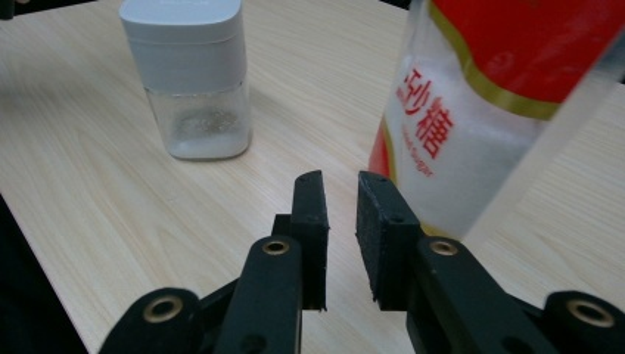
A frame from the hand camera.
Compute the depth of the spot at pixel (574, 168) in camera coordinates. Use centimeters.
29.6
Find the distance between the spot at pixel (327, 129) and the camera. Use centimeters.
31.3
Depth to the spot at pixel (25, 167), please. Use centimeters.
25.5
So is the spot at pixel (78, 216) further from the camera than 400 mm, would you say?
No
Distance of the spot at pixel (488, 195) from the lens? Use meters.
0.131
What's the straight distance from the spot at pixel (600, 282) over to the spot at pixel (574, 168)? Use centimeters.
12.1
